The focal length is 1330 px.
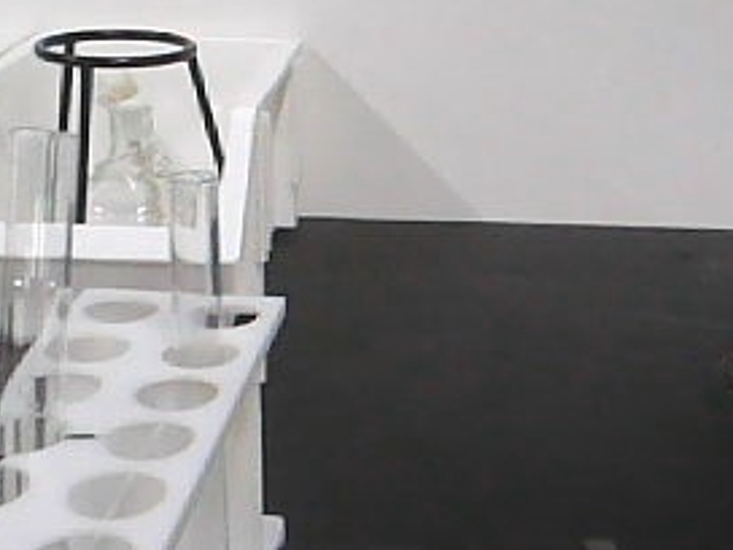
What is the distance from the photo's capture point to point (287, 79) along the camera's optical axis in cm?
77.2

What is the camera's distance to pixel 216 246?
1.336 feet

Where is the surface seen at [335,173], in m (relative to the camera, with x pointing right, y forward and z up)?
(-0.019, 0.843, 0.064)

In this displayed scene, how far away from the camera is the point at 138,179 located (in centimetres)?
71.3

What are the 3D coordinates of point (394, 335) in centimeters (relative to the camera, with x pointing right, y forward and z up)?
(1.5, 67.4, -3.1)

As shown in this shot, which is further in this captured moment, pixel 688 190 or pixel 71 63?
pixel 688 190

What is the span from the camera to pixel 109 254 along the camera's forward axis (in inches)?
24.27

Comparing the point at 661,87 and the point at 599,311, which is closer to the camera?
the point at 599,311

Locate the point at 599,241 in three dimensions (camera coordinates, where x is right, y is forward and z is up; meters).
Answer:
(0.143, 0.811, 0.020)

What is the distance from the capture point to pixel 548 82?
0.814 meters

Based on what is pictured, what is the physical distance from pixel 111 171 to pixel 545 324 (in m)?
0.238

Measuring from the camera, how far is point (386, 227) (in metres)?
0.831

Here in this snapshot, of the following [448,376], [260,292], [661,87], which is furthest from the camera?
[661,87]

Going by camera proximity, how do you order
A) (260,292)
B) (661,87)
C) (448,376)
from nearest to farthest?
(448,376), (260,292), (661,87)

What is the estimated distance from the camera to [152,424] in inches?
14.41

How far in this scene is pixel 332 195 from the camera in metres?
0.848

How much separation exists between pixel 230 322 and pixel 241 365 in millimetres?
40

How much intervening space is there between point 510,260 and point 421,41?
0.478ft

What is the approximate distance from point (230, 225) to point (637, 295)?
0.240m

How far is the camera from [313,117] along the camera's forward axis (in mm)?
831

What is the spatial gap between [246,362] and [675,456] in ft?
0.753

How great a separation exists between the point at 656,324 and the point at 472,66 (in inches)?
8.55
